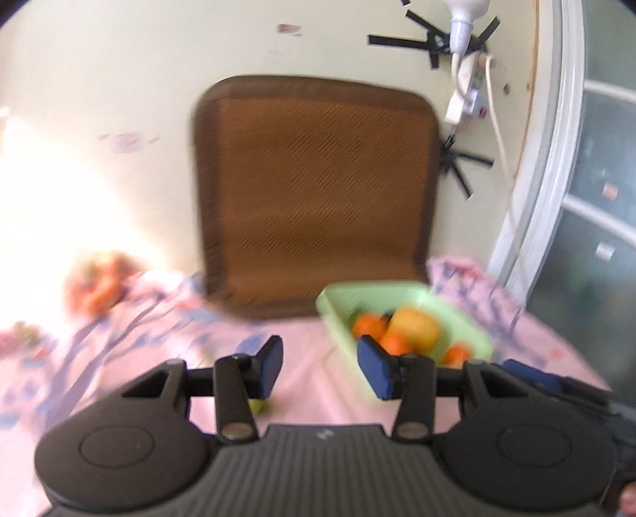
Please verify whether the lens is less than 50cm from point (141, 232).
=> Yes.
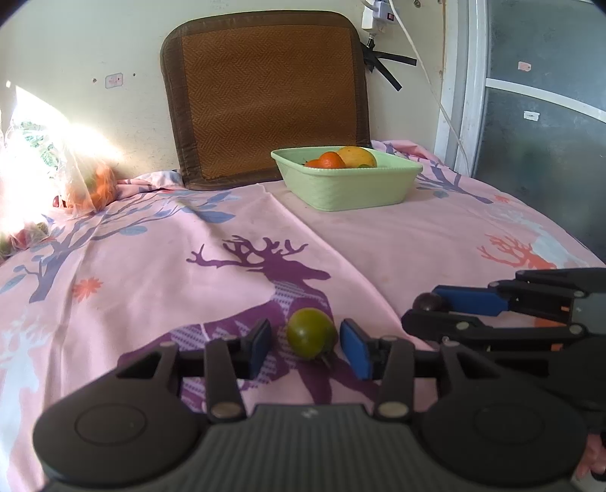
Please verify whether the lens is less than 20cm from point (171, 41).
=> No.
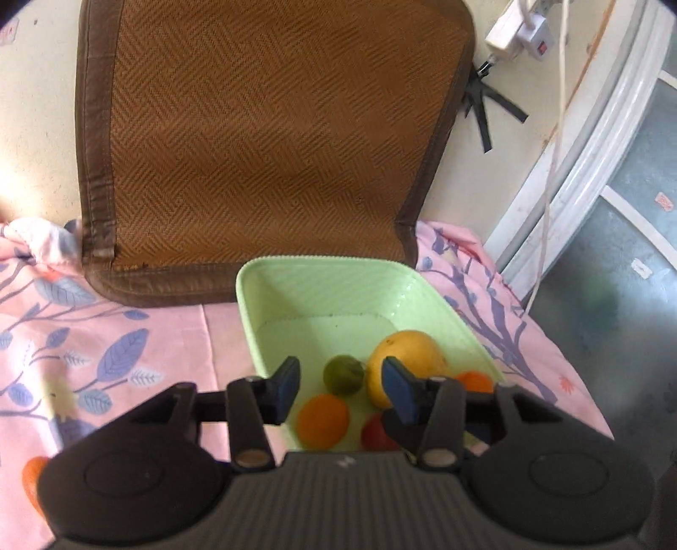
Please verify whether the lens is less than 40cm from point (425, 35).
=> Yes.
